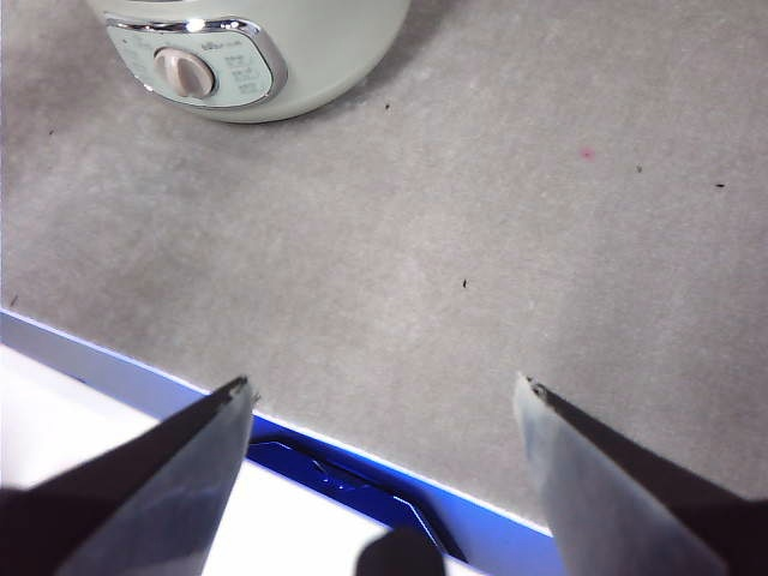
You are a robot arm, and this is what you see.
Should you shift left or right to be lined up with the round knob? left
What vertical offset, in the gripper frame, lies between the round knob and the gripper's approach axis? up by 2.9 inches
Give me the depth of the round knob. 13.8 inches
